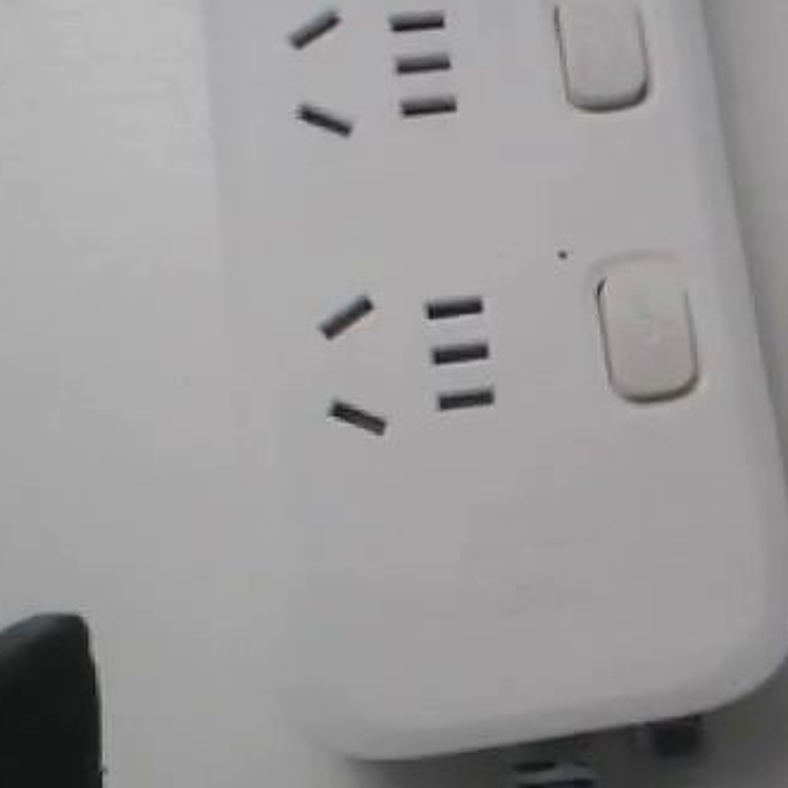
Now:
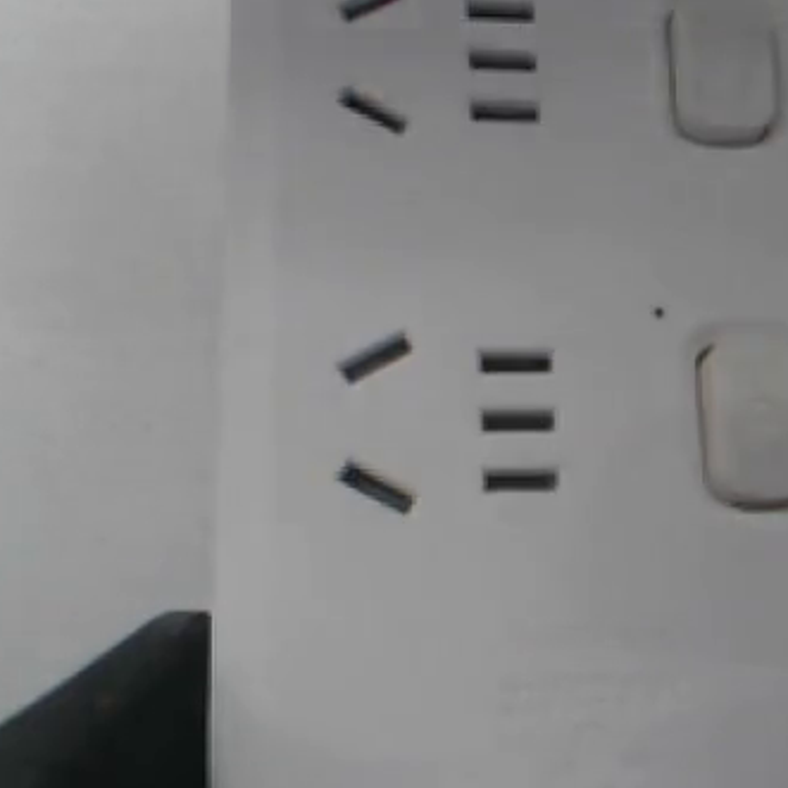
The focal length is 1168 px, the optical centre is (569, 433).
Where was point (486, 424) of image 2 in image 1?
[437, 359]
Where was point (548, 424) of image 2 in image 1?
[485, 354]
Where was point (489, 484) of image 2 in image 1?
[443, 405]
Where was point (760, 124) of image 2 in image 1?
[634, 89]
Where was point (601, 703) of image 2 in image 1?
[538, 558]
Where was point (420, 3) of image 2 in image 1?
[352, 26]
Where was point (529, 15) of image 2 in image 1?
[442, 22]
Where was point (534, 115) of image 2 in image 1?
[453, 106]
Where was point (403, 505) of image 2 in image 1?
[379, 429]
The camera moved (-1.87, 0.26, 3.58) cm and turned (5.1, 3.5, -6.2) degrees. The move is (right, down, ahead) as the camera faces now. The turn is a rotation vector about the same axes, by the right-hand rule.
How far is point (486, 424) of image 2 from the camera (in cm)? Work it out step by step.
Same point in image 1: (437, 359)
Lens distortion: small
With the camera's turn undone = (437, 359) rotated by (-5.1, -3.5, 6.2) degrees = (368, 445)
Disparity in x = 368 − 486 = -118 px
Pixels from centre = 368 − 569 = -201 px
Depth = (focal length × move right − pixels from centre × move ahead) / disparity = (1168 × (-1.87) − (-201) × 3.58) / (-118) = (-2184.16 − (-719.58)) / (-118) = -1464.58 / (-118) = 12.4 cm
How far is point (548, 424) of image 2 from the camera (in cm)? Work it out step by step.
Same point in image 1: (485, 354)
Lens distortion: small
With the camera's turn undone = (485, 354) rotated by (-5.1, -3.5, 6.2) degrees = (417, 445)
Disparity in x = 417 − 548 = -131 px
Pixels from centre = 417 − 569 = -152 px
Depth = (focal length × move right − pixels from centre × move ahead) / disparity = (1168 × (-1.87) − (-152) × 3.58) / (-131) = (-2184.16 − (-544.16)) / (-131) = -1640 / (-131) = 12.5 cm
